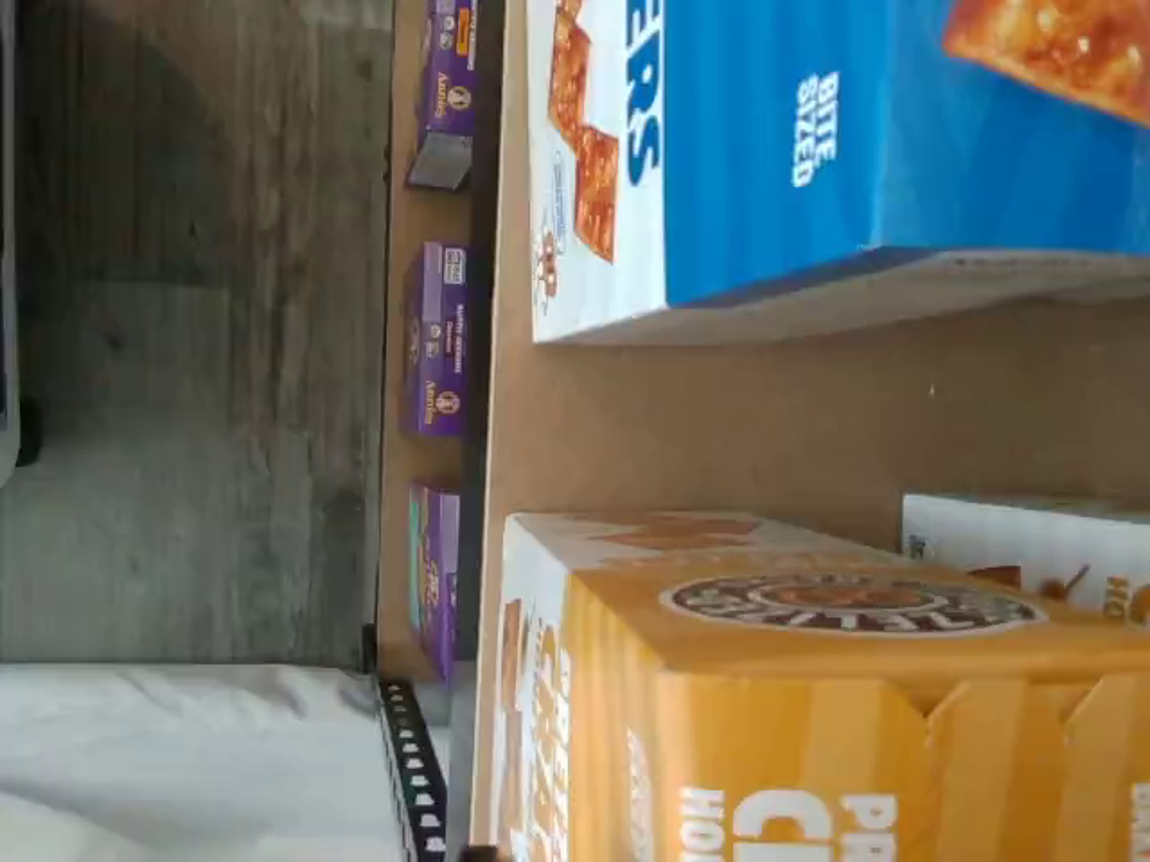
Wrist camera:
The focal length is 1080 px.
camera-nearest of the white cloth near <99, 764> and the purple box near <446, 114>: the purple box
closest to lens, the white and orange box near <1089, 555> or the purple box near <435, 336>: the white and orange box
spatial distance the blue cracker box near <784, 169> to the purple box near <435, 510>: 66.8 centimetres
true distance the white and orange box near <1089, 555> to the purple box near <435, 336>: 55.7 centimetres
